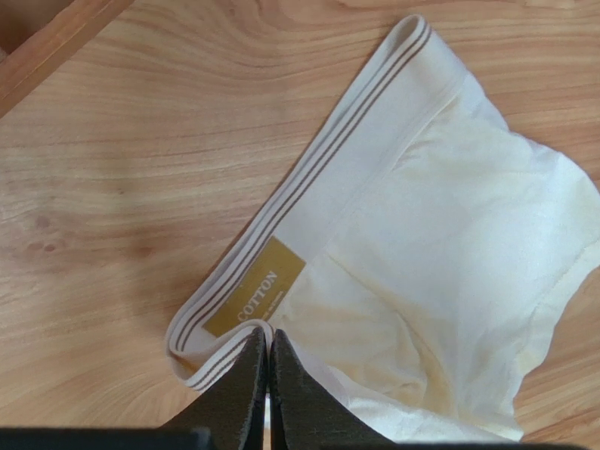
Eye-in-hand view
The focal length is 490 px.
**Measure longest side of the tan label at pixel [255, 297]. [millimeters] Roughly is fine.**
50 millimeters.

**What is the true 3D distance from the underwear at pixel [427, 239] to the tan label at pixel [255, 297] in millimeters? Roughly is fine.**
102 millimeters.

